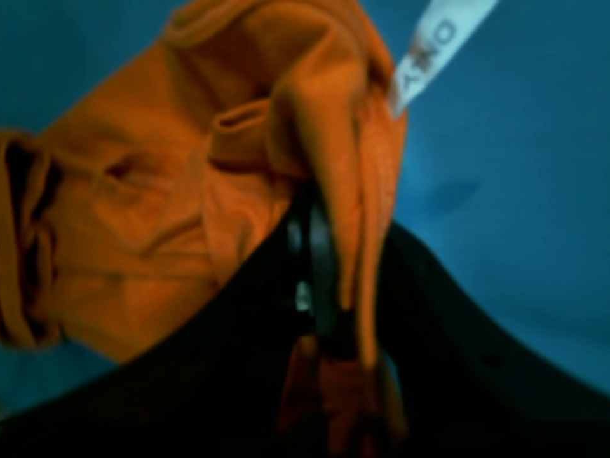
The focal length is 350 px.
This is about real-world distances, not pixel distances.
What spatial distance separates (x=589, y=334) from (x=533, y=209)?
1.56 inches

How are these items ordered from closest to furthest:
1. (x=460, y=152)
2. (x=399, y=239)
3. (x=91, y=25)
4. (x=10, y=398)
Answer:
(x=399, y=239)
(x=460, y=152)
(x=91, y=25)
(x=10, y=398)

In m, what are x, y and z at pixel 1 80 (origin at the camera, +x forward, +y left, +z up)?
(0.284, 0.226, 0.111)

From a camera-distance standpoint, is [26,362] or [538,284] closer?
[538,284]

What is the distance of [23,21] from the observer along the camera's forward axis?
0.27 metres

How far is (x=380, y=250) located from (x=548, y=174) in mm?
57

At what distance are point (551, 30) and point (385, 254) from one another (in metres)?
0.08

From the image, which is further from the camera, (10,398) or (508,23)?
(10,398)

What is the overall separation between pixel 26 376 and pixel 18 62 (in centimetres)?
22.5

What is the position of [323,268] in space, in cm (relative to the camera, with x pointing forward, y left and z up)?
(9.5, -0.5, -1.1)

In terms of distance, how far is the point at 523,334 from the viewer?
102 mm

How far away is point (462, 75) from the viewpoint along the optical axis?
107 mm

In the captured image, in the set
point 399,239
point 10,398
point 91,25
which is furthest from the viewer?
point 10,398

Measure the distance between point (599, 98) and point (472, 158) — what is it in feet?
0.12

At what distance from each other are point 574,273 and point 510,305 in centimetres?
2.0

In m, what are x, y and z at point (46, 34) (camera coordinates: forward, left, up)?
(0.248, 0.170, 0.129)

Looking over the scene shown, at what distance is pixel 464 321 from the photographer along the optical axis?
61 millimetres

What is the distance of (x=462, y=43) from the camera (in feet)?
0.35

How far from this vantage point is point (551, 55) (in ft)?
0.31

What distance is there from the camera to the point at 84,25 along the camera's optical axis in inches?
8.81

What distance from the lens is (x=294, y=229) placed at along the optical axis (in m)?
0.09

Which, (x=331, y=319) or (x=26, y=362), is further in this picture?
(x=26, y=362)

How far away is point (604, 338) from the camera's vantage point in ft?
0.30
